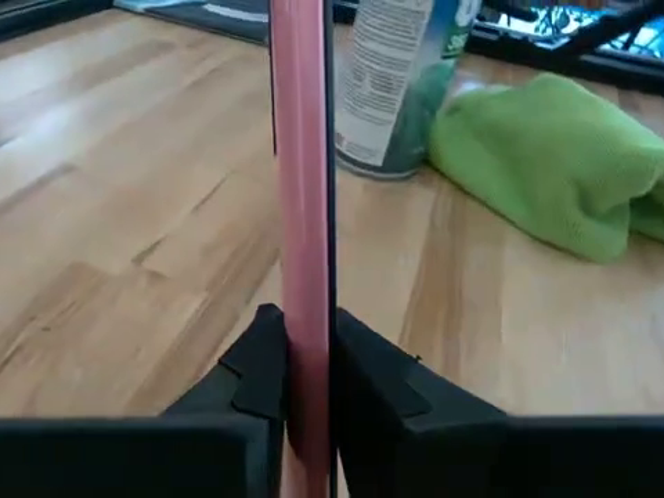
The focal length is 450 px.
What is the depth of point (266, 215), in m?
0.260
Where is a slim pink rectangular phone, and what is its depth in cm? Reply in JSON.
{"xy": [300, 26], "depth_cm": 7.4}
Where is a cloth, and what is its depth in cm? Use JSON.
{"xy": [537, 145], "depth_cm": 26.1}
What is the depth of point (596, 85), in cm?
50.4
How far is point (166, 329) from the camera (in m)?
0.194
